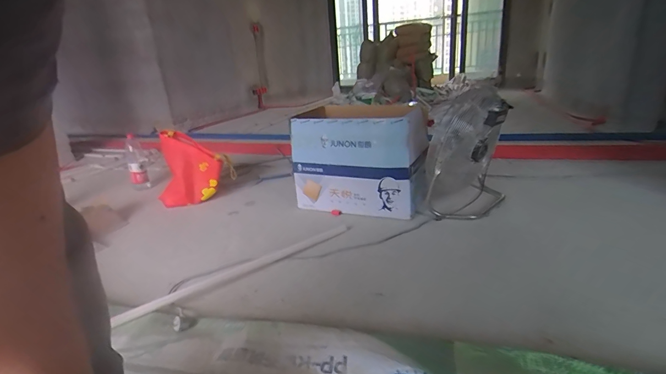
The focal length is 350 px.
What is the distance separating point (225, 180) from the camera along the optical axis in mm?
2043

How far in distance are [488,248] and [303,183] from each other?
30.65 inches

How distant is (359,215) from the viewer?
1493mm

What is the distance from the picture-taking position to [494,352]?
707 mm

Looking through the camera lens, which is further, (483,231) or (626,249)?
(483,231)

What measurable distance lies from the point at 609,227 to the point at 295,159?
1194 millimetres

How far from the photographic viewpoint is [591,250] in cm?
112.0

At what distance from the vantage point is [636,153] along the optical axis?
2.034 metres

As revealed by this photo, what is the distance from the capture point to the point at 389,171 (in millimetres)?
1360

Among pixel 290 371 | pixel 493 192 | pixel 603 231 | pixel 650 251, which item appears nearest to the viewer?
pixel 290 371

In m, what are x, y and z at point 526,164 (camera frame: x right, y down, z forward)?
(1.082, -0.125, 1.977)

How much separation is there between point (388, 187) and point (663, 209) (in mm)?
1101

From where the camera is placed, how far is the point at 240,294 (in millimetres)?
1036

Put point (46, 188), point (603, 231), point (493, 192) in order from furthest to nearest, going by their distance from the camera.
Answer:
point (493, 192)
point (603, 231)
point (46, 188)

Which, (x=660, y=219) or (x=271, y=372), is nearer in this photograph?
(x=271, y=372)

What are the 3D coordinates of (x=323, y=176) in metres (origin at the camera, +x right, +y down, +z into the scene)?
(-0.038, -0.045, 1.489)

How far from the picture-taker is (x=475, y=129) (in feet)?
4.545

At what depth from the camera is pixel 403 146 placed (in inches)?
52.93

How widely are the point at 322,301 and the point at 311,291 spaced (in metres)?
0.056

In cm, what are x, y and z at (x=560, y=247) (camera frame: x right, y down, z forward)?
(75.3, 19.9, 117.0)

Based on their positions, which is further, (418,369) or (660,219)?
(660,219)

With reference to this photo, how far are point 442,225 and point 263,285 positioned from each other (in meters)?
0.719

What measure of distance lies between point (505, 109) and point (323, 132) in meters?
0.707
